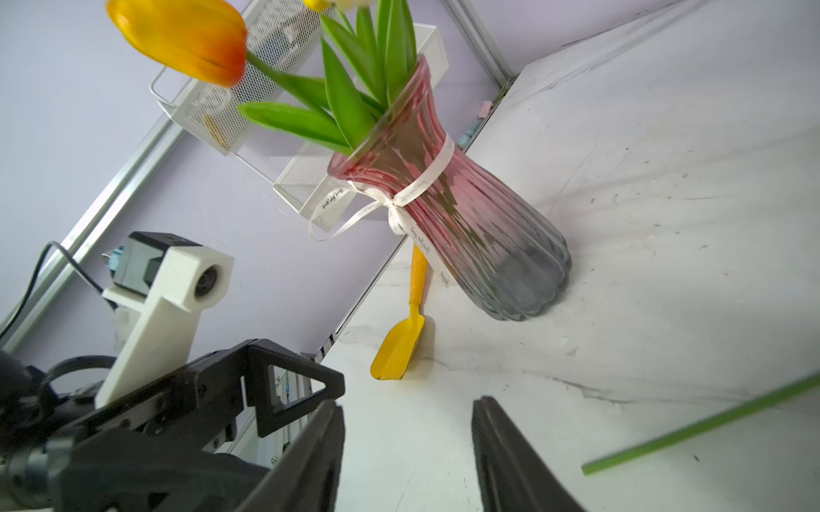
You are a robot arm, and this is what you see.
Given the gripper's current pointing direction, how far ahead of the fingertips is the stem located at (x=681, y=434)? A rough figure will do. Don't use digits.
Four centimetres

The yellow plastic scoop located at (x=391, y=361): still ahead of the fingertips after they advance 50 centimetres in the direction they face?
No

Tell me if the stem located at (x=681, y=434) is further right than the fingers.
Yes

